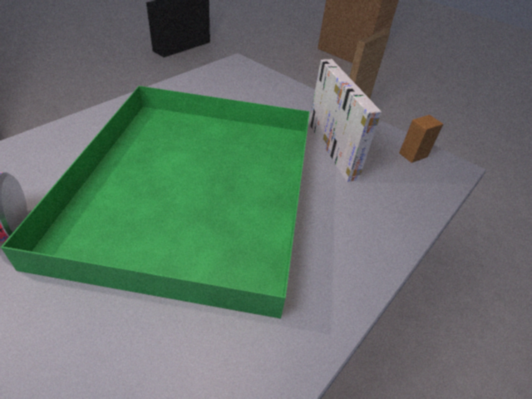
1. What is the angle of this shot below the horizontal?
44°
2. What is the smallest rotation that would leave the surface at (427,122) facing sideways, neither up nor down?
90°
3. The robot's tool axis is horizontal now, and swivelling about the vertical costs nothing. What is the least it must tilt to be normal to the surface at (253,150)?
90°
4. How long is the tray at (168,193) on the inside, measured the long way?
39 cm
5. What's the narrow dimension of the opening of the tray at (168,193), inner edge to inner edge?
32 cm
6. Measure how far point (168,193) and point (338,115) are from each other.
30 cm
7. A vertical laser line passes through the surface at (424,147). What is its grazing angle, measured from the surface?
0°
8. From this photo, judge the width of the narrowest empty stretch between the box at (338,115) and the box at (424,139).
11 cm
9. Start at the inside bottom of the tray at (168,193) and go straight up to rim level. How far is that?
4 cm
